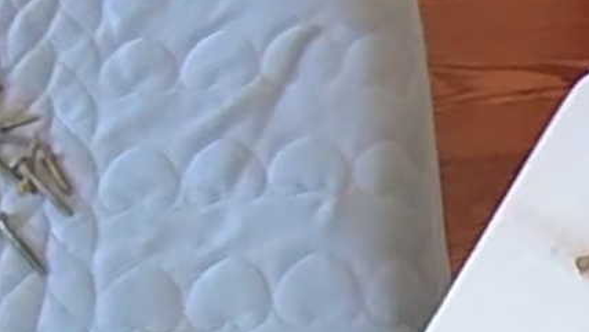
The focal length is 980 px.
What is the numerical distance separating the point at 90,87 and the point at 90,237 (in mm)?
83

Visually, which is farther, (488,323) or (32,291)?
(32,291)

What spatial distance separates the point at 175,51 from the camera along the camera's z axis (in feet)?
1.719

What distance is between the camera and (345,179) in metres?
0.495

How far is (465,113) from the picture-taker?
97.5 cm

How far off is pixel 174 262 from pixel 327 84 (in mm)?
122

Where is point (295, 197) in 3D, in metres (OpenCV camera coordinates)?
(0.001, 0.016, 0.486)

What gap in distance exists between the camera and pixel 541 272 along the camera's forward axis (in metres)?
0.420

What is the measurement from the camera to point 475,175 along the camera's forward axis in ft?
3.130

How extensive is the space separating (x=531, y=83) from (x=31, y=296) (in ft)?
2.087

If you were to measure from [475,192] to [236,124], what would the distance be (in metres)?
0.489

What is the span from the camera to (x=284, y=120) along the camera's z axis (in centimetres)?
50.4

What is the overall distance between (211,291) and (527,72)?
60.5 centimetres

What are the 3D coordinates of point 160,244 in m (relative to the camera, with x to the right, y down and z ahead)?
(-0.066, 0.039, 0.484)

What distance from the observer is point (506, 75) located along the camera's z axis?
0.991 m

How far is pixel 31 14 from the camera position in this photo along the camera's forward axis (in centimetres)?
53.9

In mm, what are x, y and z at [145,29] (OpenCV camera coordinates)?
(-81, -74, 531)

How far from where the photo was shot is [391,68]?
530mm

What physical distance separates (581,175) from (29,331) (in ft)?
0.877
